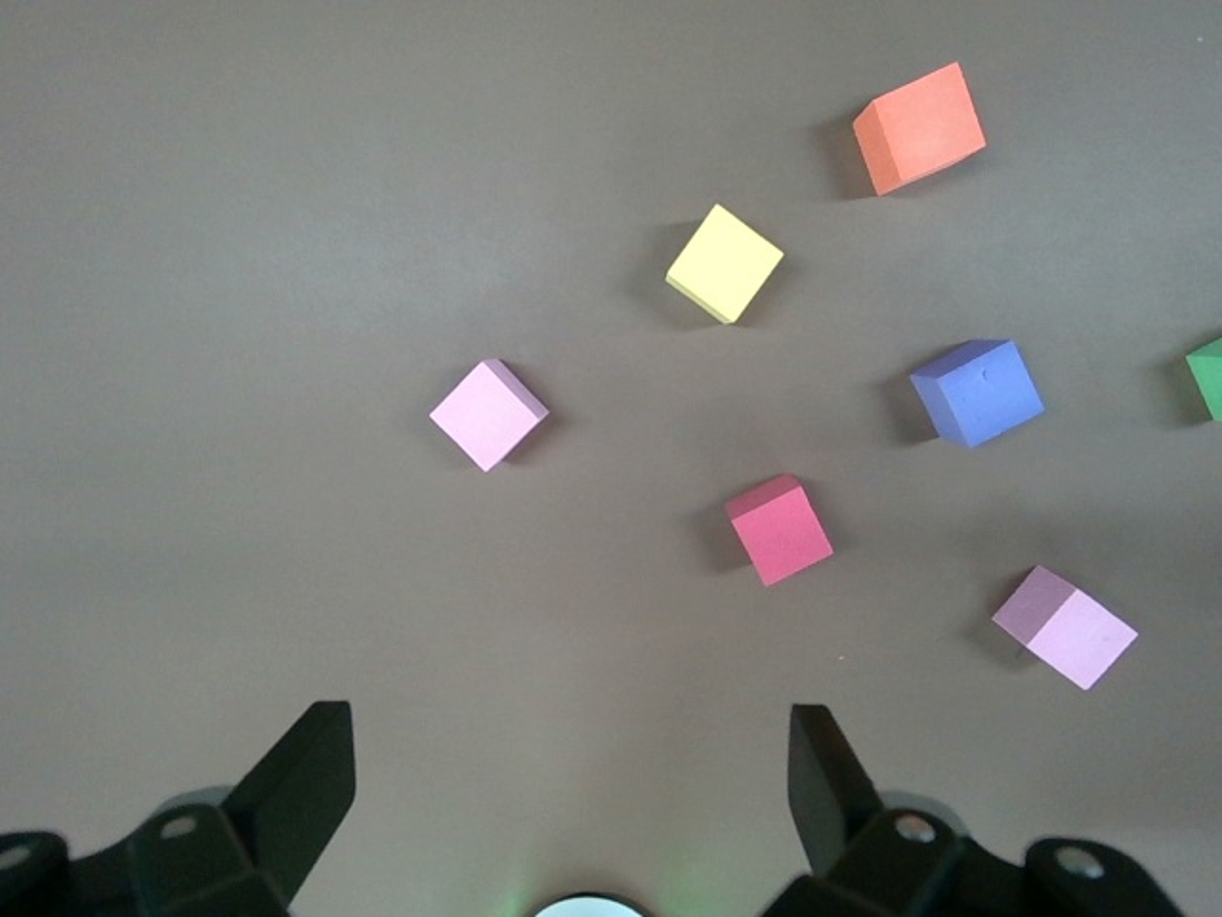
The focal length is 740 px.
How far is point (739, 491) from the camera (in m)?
0.62
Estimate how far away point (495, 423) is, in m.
0.57
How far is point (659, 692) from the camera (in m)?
0.66
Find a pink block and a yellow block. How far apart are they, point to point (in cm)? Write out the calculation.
Pink block: at (489, 411), depth ≈ 56.5 cm
Yellow block: at (728, 258), depth ≈ 53.1 cm
Offset across the image ≈ 20.7 cm
Depth offset = 56.5 − 53.1 = 3.4 cm
Straight-line distance = √(offset across the image² + depth offset²) = √(20.7² + 3.4²) = 21.0 cm
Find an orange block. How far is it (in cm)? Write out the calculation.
Pixel: (919, 128)
Edge pixels: (900, 88), (935, 170)
Span in pixels = √((935 − 900)² + (170 − 88)²) = 89 px
Actual span ≈ 6.2 cm
Distance = focal length × actual span / span in pixels = 740 × 6.2 / 89 = 51.6 cm
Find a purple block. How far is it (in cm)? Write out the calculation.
Pixel: (1051, 616)
Edge pixels: (1041, 658), (1087, 595)
Span in pixels = √((1087 − 1041)² + (658 − 595)²) = 78 px
Actual span ≈ 6.0 cm
Distance = focal length × actual span / span in pixels = 740 × 6.0 / 78 = 56.9 cm
